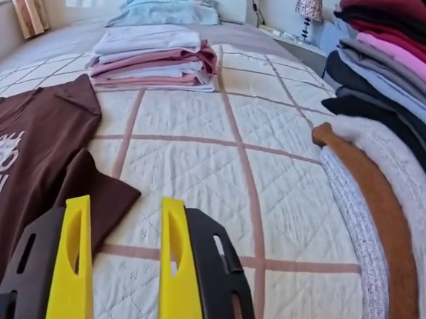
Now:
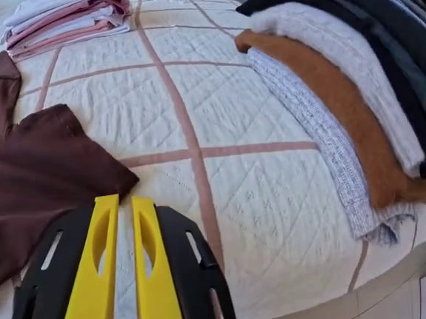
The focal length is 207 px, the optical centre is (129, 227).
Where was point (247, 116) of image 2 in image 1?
[310, 230]
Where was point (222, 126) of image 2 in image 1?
[288, 239]
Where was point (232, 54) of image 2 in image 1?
[307, 145]
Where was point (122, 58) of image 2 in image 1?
[206, 126]
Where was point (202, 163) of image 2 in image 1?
[263, 276]
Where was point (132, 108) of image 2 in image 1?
[212, 196]
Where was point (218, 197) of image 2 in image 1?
[269, 312]
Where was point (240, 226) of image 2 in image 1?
out of view
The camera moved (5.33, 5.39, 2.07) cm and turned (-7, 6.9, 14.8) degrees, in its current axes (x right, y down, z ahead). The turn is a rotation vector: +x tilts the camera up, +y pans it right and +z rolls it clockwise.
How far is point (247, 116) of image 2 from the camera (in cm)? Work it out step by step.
In image 1: (310, 230)
Lens distortion: too large to triangulate
Depth by eye: about 20.4 cm
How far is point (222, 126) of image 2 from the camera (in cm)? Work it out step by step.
In image 1: (288, 239)
Lens distortion: too large to triangulate
Depth by eye: about 20.1 cm
